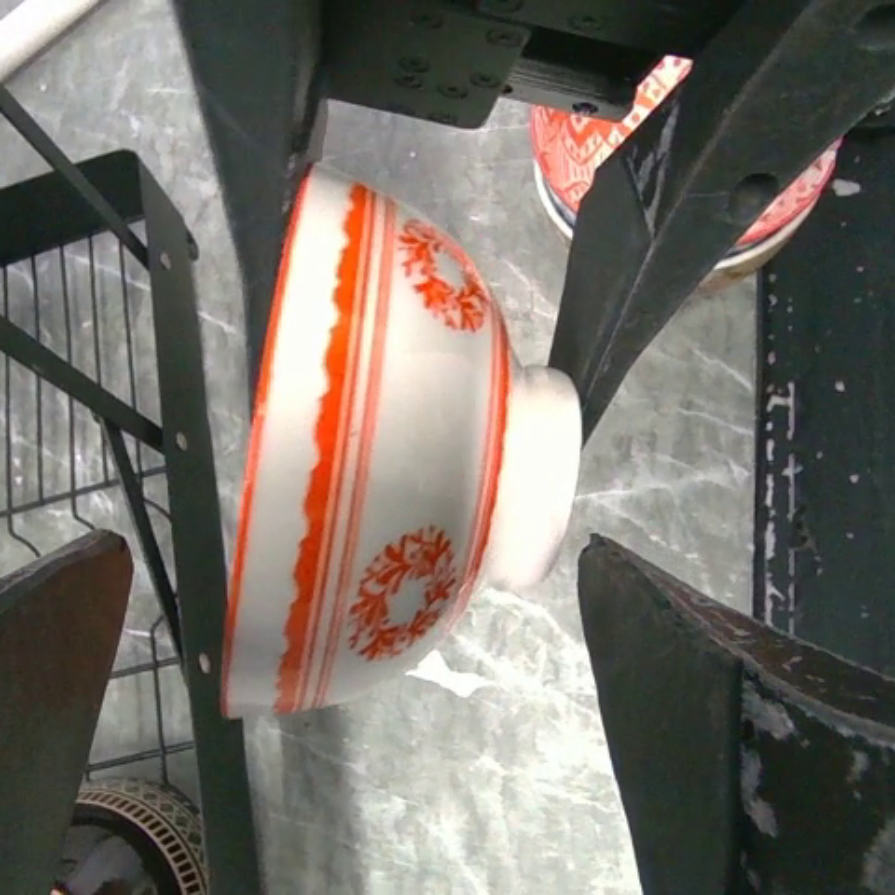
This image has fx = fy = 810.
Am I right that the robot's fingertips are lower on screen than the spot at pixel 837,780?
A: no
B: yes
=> A
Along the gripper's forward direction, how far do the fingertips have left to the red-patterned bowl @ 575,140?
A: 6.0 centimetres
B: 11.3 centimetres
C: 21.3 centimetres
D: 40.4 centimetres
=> C
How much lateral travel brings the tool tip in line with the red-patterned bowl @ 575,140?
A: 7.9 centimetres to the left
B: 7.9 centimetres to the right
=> B
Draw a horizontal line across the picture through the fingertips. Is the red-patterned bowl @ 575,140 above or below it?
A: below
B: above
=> B
